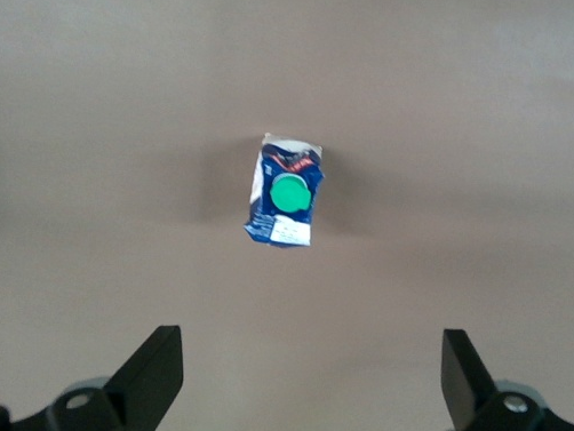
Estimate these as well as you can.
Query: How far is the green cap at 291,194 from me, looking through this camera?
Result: I'd estimate 0.393 meters.
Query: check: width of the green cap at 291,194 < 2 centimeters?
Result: no
